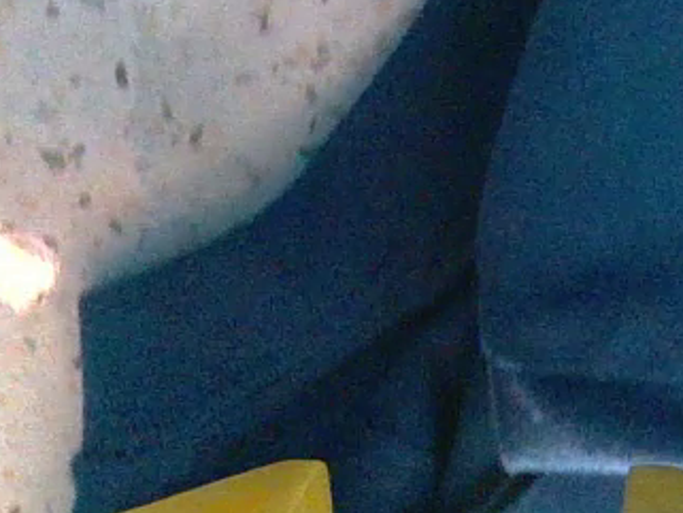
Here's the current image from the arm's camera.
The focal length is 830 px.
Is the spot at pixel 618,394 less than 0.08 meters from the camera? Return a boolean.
False
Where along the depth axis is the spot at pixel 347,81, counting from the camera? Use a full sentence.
The picture puts the spot at pixel 347,81 at a depth of 0.120 meters.
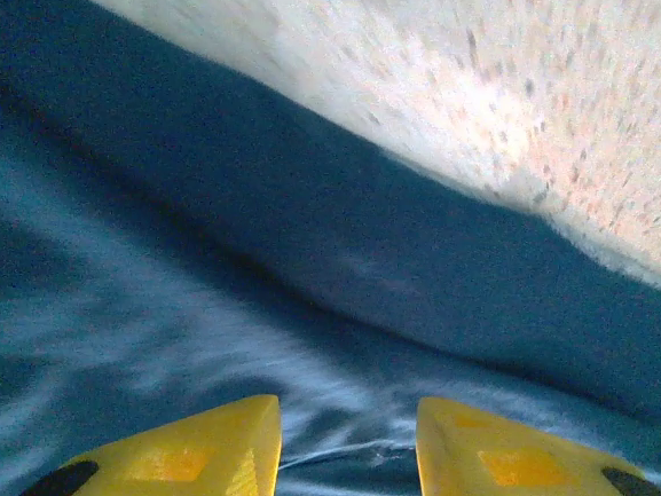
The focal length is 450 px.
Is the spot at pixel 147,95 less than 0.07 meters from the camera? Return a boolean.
False
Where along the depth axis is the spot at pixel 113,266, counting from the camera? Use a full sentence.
The picture puts the spot at pixel 113,266 at a depth of 0.130 meters.
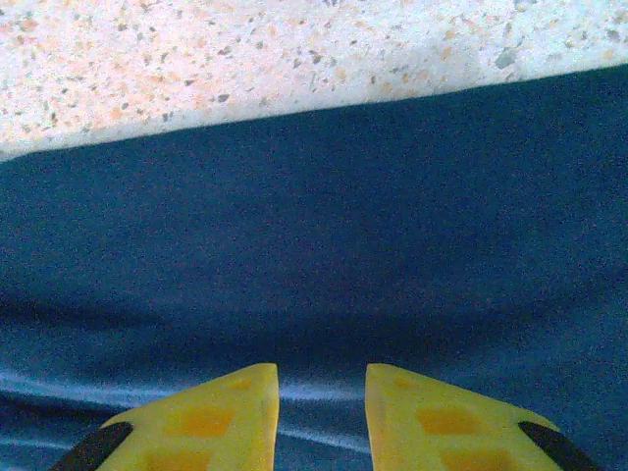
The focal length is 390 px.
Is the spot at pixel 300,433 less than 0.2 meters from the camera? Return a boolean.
True
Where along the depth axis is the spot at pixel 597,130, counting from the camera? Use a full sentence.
The picture puts the spot at pixel 597,130 at a depth of 0.093 meters.
